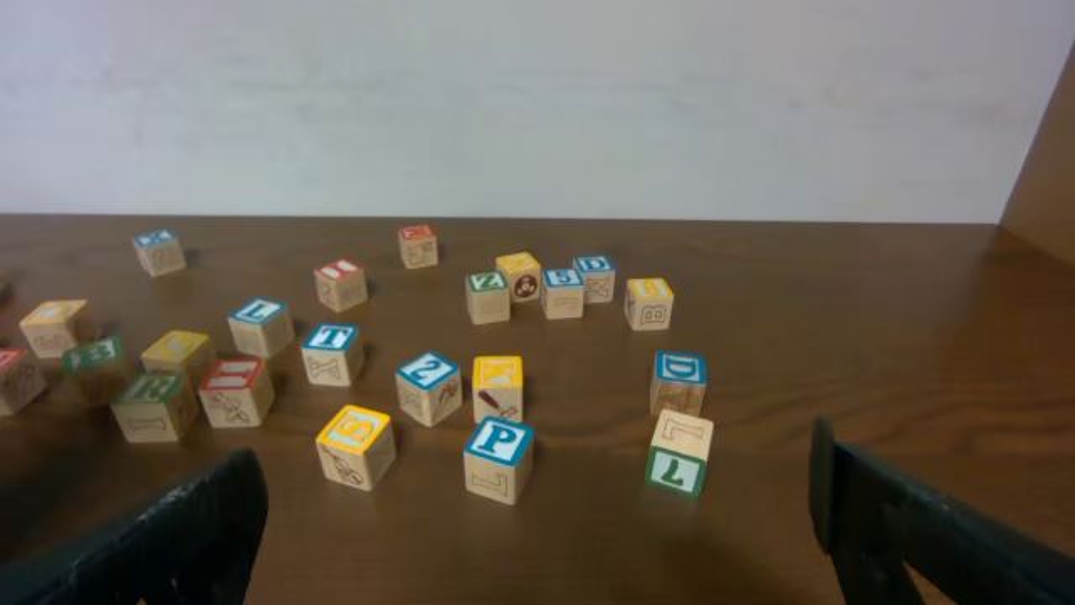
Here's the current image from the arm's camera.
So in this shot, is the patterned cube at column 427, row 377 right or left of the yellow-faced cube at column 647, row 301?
left
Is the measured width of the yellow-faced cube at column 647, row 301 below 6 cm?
yes
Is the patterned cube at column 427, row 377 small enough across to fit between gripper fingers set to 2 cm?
no
